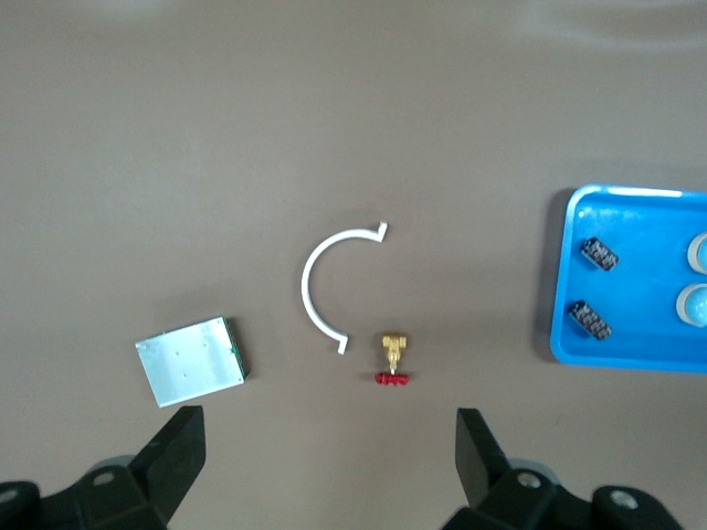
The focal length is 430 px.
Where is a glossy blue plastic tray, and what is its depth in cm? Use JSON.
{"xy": [646, 225], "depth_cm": 63.5}
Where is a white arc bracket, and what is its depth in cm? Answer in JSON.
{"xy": [349, 234], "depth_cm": 60.2}
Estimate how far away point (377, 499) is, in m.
0.669
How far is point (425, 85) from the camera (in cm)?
60.9
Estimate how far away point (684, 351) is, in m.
0.643
